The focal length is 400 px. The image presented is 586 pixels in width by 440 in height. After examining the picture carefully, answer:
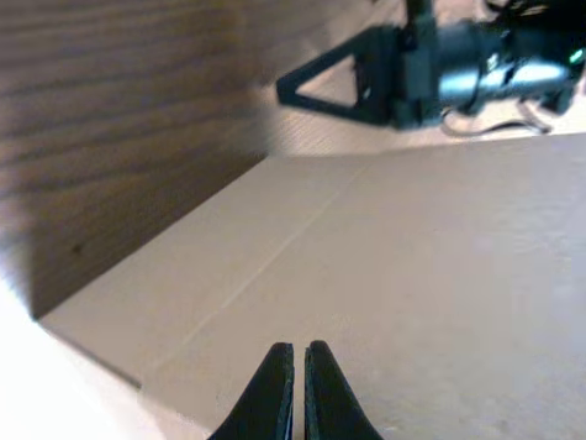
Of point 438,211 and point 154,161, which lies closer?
point 438,211

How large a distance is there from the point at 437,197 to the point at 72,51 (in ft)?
0.63

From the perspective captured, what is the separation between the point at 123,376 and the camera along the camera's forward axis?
14.3 cm

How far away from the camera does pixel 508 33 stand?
0.817 feet

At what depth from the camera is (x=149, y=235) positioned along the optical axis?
0.24 meters

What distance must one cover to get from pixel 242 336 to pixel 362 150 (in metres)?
0.33

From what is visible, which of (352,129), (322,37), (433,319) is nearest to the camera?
(433,319)

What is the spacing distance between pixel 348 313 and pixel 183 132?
0.17 m

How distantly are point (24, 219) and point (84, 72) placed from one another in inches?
3.11

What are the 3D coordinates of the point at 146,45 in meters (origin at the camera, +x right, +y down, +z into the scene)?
(-0.084, -0.100, 0.229)

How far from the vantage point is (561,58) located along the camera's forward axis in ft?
0.82

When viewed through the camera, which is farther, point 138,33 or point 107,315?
point 138,33

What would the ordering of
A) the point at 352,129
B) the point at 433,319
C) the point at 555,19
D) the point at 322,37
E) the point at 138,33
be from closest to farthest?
the point at 433,319 < the point at 138,33 < the point at 555,19 < the point at 322,37 < the point at 352,129

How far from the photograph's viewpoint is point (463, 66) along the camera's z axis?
0.823ft

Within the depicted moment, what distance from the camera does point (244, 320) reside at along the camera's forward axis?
0.493ft

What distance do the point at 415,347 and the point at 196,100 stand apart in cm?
20.9

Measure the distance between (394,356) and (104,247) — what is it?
0.17 metres

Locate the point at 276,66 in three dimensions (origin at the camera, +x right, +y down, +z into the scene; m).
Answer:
(-0.013, -0.122, 0.318)

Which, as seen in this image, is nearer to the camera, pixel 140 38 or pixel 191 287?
pixel 191 287

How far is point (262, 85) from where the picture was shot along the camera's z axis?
1.003 ft

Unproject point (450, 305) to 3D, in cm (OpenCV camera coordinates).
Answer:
(5.0, 2.7, 12.5)

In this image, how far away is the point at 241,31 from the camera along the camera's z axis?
0.934ft

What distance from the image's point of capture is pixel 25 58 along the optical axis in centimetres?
18.3
